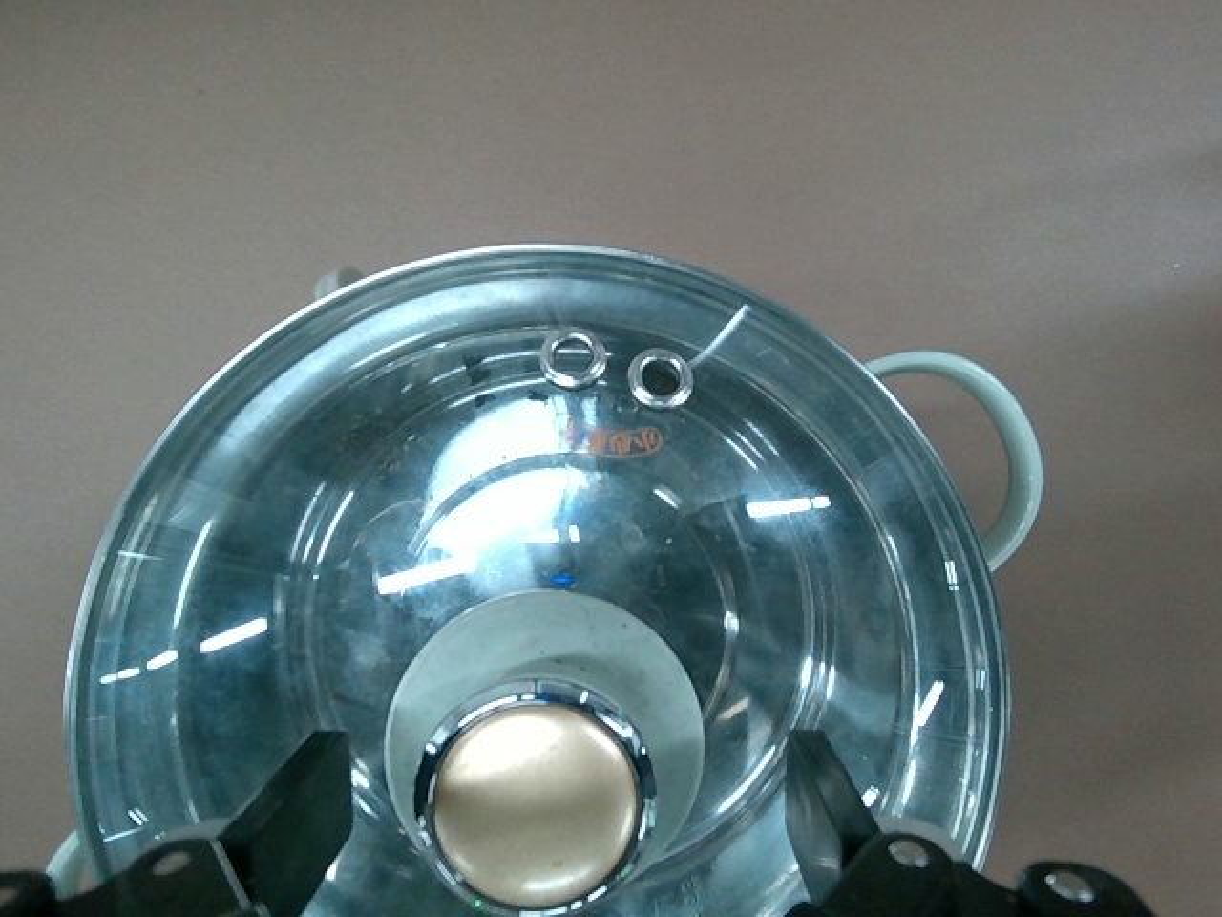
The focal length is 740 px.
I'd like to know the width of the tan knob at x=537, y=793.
about 3.9 centimeters
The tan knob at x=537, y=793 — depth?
about 14.2 centimeters
